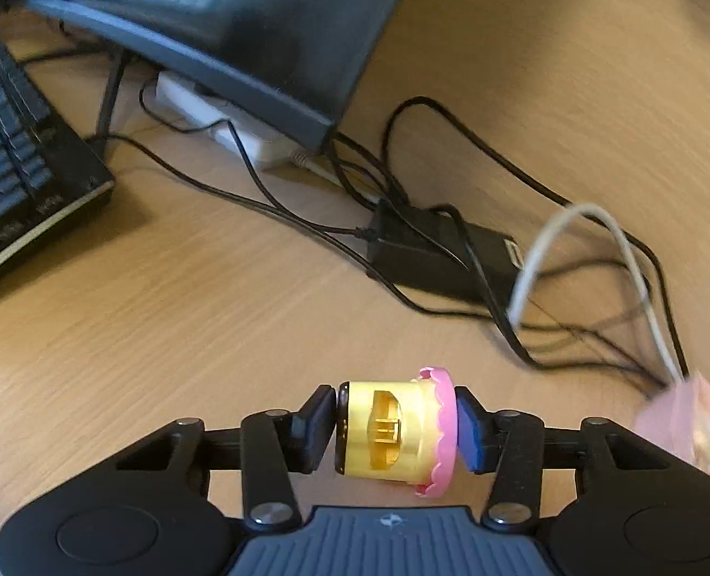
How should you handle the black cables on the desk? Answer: Move them gently, without tugging
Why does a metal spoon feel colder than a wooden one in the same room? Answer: Metal conducts heat away from your hand faster than wood does.
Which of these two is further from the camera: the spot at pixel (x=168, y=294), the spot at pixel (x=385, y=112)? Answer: The spot at pixel (x=385, y=112).
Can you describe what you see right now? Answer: My black gripper is holding a small yellow and pink object above a wooden-looking desk with a keyboard, part of a monitor, and some tangled black cables.
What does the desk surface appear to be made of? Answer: Wood or wood-look laminate
